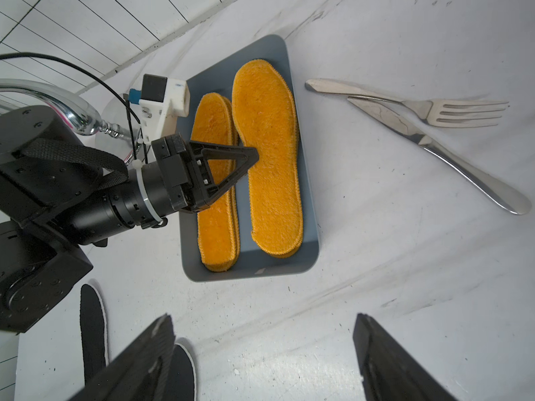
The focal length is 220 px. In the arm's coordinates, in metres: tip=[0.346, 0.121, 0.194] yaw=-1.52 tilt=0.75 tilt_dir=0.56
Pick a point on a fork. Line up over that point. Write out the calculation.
Fork: at (448, 113)
Where the gripper would land: (331, 275)
Error right in the picture ≈ 0.121 m
Error up in the picture ≈ 0.152 m
Picture right, in the arm's axes = (cos(yaw), sin(yaw)) = (cos(-1.52), sin(-1.52)) = (0.051, -0.999)
Picture up, in the arm's axes = (-sin(yaw), cos(yaw)) = (0.999, 0.051)
Move = error right × picture right + error up × picture up = 0.121 × (0.051, -0.999) + 0.152 × (0.999, 0.051) = (0.158, -0.113) m
Goal = tip + move = (0.346, 0.121) + (0.158, -0.113) = (0.504, 0.008) m
Distance to move = √(0.158² + (-0.113)²) = 0.194 m
Lined up already (within 0.02 m)? 0.194 ≥ 0.02, so no
